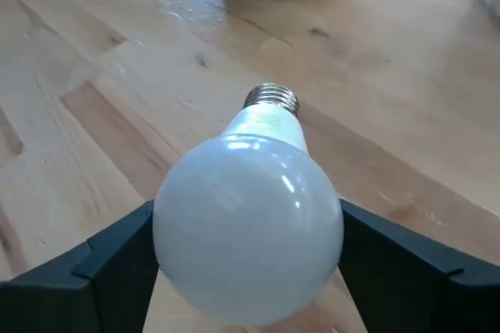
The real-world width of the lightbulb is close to 2.0 inches.
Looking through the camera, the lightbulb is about 3.1 inches away.
